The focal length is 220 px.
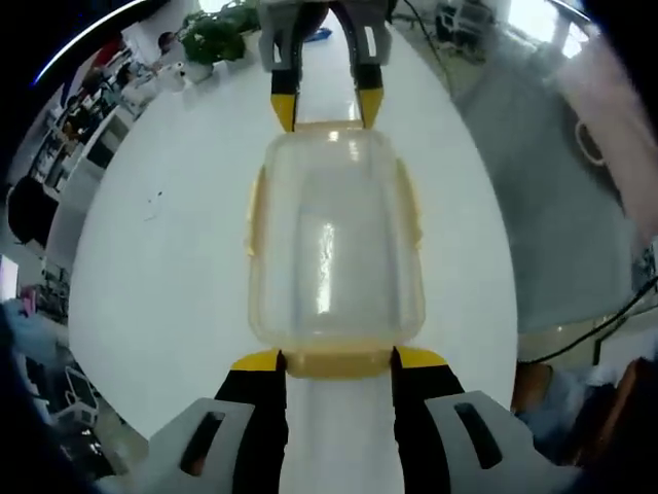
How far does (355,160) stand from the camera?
206 millimetres

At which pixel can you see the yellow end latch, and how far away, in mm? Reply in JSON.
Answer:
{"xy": [337, 362], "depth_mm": 112}

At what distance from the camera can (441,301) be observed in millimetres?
217

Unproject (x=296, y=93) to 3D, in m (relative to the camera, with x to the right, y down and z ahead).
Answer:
(-0.033, -0.130, 0.149)

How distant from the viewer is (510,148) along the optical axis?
0.229 m

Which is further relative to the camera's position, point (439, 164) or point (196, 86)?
point (196, 86)

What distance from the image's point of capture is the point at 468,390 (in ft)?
0.582

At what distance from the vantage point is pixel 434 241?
0.240 meters

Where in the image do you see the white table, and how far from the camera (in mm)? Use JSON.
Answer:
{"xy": [165, 268], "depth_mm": 266}

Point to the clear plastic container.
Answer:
[334,241]

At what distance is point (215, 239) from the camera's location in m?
0.270

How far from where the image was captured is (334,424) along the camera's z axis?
0.597 feet

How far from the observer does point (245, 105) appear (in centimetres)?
37.9

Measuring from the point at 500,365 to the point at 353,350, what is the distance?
0.221m

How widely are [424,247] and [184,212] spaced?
1.184 feet

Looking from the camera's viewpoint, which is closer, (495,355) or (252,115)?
(495,355)

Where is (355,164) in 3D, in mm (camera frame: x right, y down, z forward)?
(19, -82, 206)

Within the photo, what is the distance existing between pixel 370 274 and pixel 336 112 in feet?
0.997

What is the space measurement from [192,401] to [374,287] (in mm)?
295

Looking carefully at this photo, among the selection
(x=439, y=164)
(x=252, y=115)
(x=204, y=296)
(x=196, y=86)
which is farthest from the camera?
(x=196, y=86)
